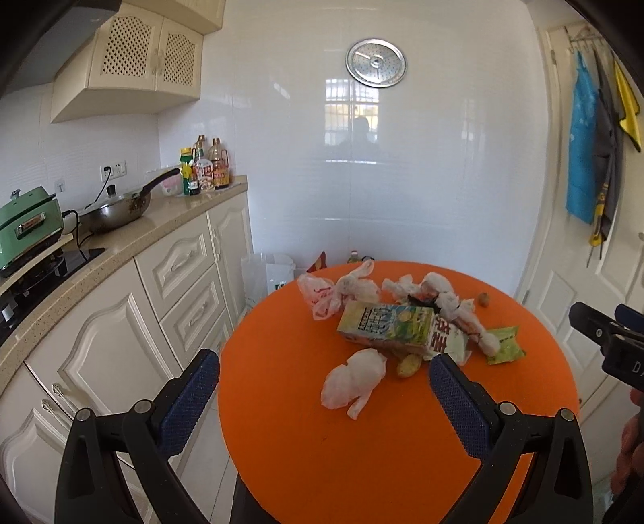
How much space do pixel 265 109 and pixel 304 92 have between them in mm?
211

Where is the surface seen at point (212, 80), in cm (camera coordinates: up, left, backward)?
(101.1, 56.2, -94.8)

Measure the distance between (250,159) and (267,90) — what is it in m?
0.374

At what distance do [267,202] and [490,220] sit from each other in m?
1.166

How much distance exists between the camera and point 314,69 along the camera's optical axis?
2.835 ft

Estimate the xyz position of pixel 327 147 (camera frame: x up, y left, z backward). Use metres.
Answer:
(0.577, -0.040, -1.062)

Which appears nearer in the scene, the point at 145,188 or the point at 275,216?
the point at 145,188

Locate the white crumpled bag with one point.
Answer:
[354, 380]

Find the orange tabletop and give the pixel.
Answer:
[362, 463]

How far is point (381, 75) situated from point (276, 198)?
813 millimetres

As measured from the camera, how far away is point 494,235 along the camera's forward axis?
41.43 inches

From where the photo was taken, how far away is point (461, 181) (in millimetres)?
978

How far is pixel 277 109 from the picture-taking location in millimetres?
1006

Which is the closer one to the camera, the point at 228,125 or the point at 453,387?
the point at 453,387

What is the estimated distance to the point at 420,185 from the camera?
1045 millimetres

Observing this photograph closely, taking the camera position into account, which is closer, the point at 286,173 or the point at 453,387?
the point at 453,387

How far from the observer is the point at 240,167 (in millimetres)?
1205

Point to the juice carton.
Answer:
(386,328)

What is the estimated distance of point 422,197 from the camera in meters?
1.072

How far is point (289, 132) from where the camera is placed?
105.7 cm
